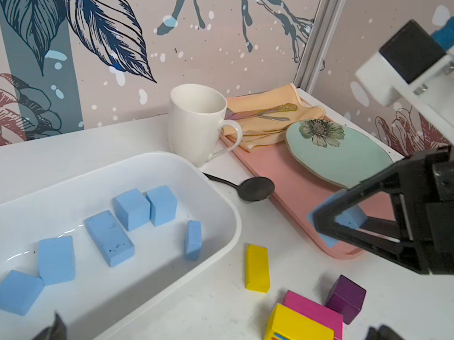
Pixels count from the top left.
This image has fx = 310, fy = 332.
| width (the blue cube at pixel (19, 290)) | 1.4 inches |
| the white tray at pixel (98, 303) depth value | 11.9 inches |
